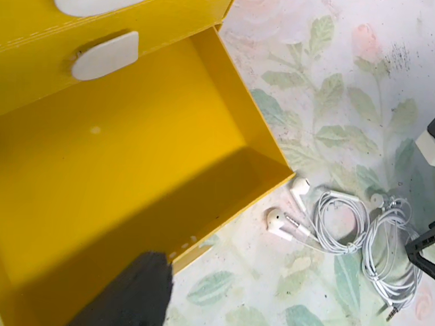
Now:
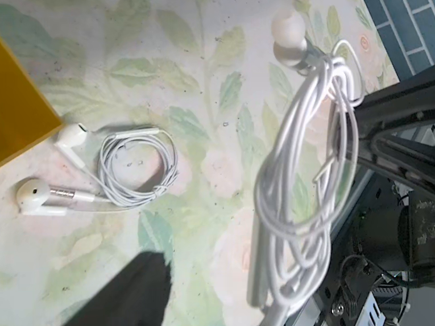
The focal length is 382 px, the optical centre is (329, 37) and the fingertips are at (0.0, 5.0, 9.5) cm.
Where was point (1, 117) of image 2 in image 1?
[257, 164]
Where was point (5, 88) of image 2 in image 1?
[261, 145]
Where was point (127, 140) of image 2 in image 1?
[336, 199]
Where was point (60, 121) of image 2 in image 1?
[292, 172]
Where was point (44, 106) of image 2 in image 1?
[282, 159]
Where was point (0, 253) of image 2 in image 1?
[254, 256]
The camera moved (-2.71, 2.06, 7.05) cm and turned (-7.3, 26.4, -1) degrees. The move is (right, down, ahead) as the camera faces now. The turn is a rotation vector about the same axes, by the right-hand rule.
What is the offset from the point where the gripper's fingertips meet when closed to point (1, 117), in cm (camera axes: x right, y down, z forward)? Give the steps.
Same point in image 1: (257, 164)
Lens distortion: small
With the camera's turn undone = (257, 164) rotated by (7.3, -26.4, 1) degrees = (45, 130)
Parallax in x = 45 - 1 = 44 px
Pixels from centre = 45 - 329 = -284 px
Depth = (focal length · move right - pixels from centre · move ahead) / parallax = (382 · (-2.71) - (-284) · 7.05) / 44 = (-1035.22 - (-2002.2)) / 44 = 966.98 / 44 = 22.0 cm
Right of the camera ≈ -18.9 cm
Down from the camera ≈ 4.2 cm
From the fingertips = (right, down, depth) - fingertips = (-18.9, 4.2, 22.0) - (0.0, 5.0, 9.5) = (-18.9, -0.8, 12.5) cm
Between the fingers? no
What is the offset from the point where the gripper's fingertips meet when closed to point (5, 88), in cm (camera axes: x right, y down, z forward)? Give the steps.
Same point in image 1: (261, 145)
Lens distortion: small
With the camera's turn undone = (261, 145) rotated by (7.3, -26.4, 1) degrees = (50, 108)
Parallax in x = 50 - 5 = 45 px
Pixels from centre = 50 - 329 = -279 px
Depth = (focal length · move right - pixels from centre · move ahead) / parallax = (382 · (-2.71) - (-279) · 7.05) / 45 = (-1035.22 - (-1966.95)) / 45 = 931.73 / 45 = 20.7 cm
Right of the camera ≈ -17.5 cm
Down from the camera ≈ 2.5 cm
From the fingertips = (right, down, depth) - fingertips = (-17.5, 2.5, 20.7) - (0.0, 5.0, 9.5) = (-17.5, -2.5, 11.2) cm
Between the fingers? no
